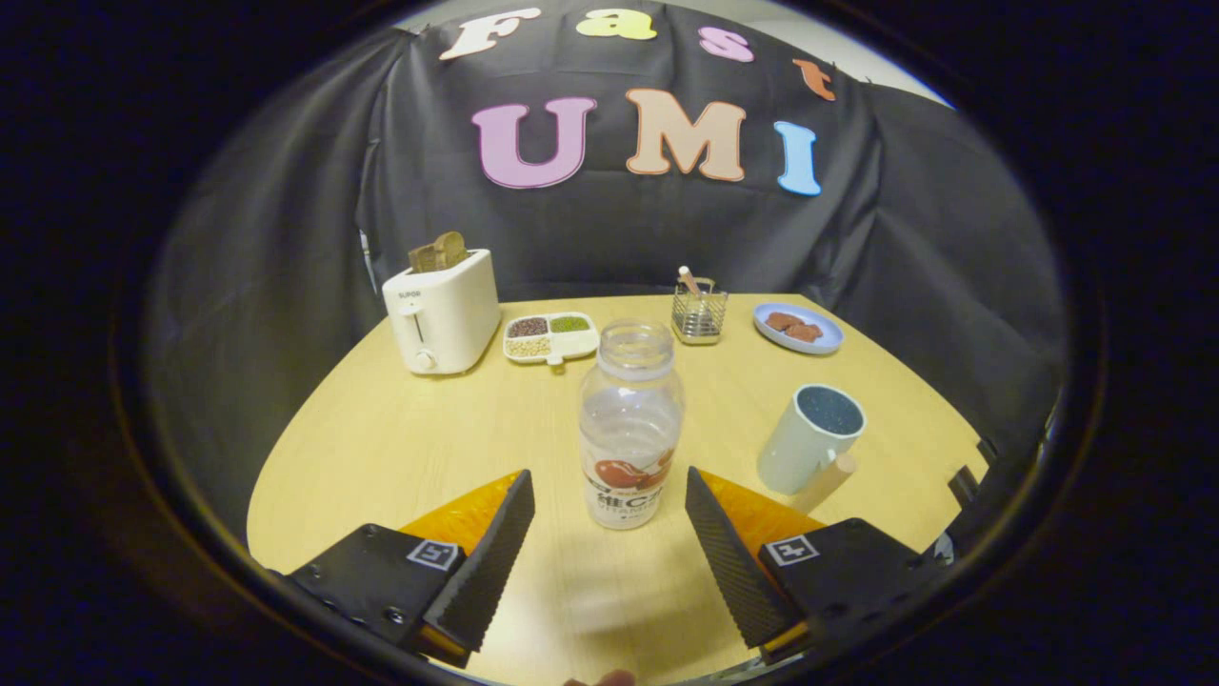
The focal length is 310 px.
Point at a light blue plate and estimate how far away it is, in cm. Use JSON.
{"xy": [823, 346], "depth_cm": 48.0}
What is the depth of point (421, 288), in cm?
31.8
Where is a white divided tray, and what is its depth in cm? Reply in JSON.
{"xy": [569, 344], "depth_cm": 46.5}
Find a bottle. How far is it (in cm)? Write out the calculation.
Pixel: (632, 396)
Opposite edges: (580, 424), (681, 424)
Size in the image = 681 − 580 = 101 px
True size ≈ 5.2 cm
Depth = focal length × true size / size in the image = 310 × 5.2 / 101 = 16.0 cm
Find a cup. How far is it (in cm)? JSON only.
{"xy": [823, 420], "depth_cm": 26.2}
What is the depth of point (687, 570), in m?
0.183
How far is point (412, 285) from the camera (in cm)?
31.8
